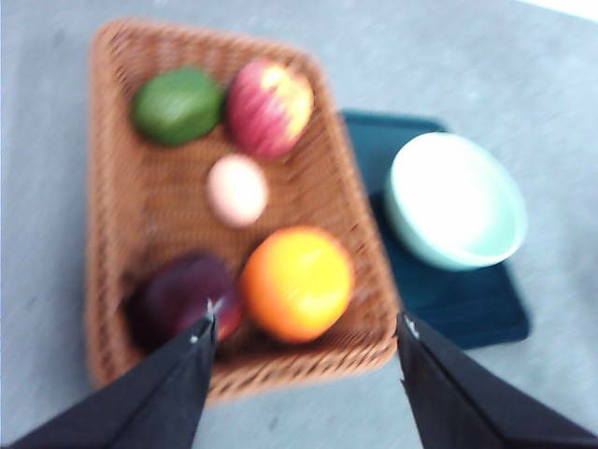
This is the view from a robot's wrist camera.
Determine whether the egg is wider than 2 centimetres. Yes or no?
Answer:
Yes.
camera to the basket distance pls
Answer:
Looks like 29.0 centimetres.
